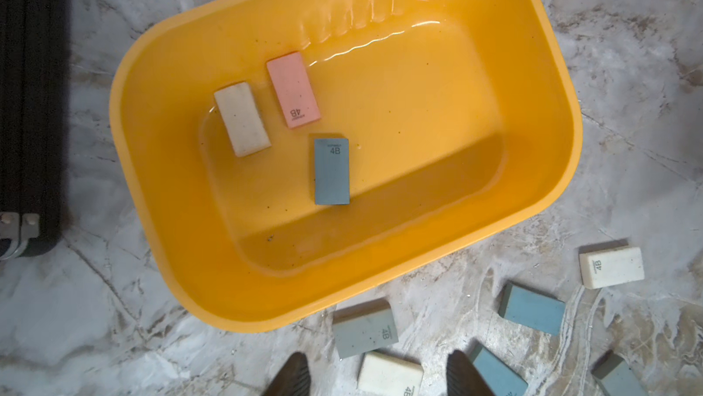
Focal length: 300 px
Is the loose erasers at a distance of more than 73 mm from the gripper's fingertips, in a straight line?
=> yes
What is the camera-frame offset (left/right, up/down, forward/back) of the loose erasers at (389, 377) relative to the box at (156, 181)? [millimeters]
=> right by 131 mm / down by 128 mm / forward by 46 mm
